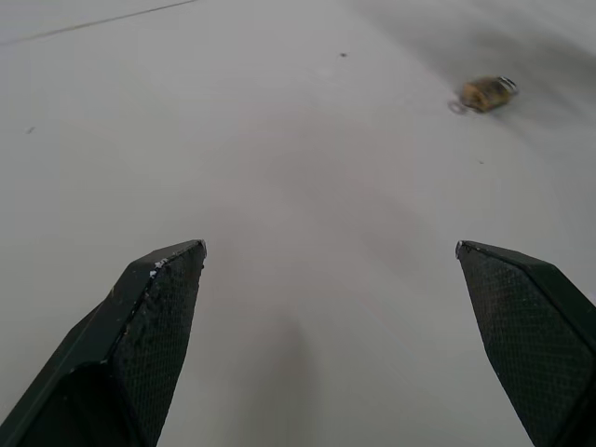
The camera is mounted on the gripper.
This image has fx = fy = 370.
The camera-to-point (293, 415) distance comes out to 0.108m.
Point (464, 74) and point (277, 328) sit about 0.221m from each other.
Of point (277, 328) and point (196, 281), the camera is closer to point (196, 281).
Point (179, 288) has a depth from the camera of 0.083m.
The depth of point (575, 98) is 0.260m.
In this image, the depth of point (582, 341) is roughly 0.059m.
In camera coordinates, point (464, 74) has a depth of 0.249m.
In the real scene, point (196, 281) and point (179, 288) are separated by 0.012m, point to point.
